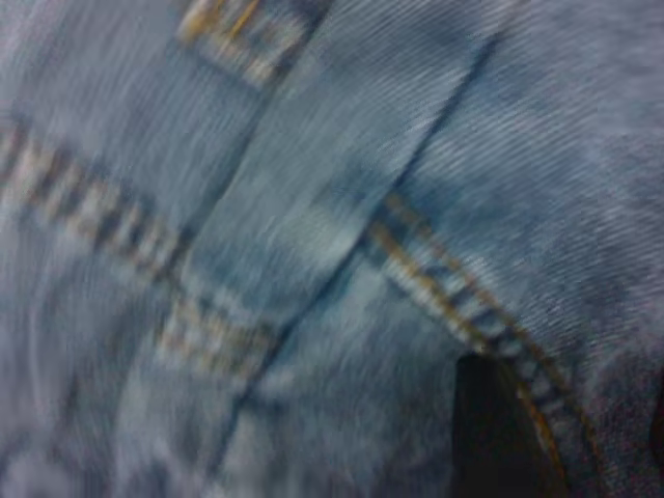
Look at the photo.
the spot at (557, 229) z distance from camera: 12.0 cm
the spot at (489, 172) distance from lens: 12.1 cm
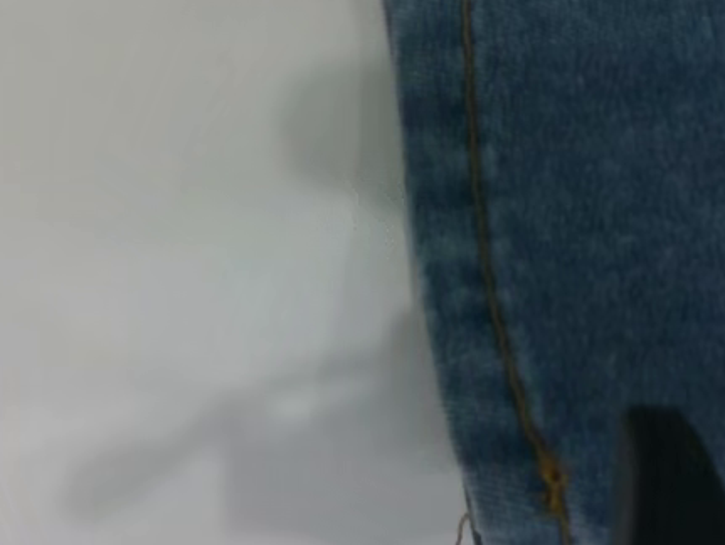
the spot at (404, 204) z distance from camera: 20.7 cm
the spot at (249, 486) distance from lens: 20.3 cm
